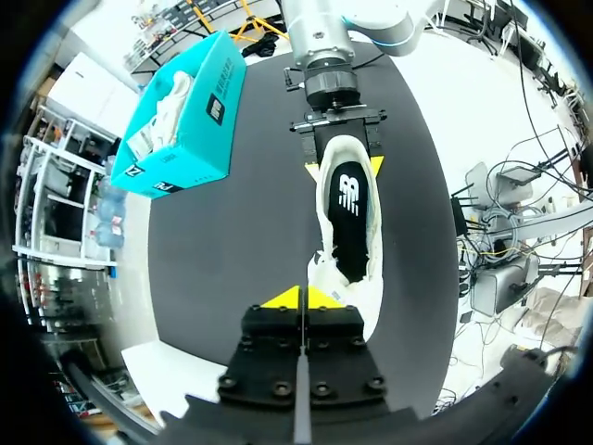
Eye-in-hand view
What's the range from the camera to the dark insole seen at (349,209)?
~26.8 cm
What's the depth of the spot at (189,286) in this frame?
~35.9 cm
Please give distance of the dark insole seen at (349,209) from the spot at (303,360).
~26.9 cm
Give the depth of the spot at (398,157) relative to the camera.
~29.9 cm
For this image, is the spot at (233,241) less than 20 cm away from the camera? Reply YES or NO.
NO
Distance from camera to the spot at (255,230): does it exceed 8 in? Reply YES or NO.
YES
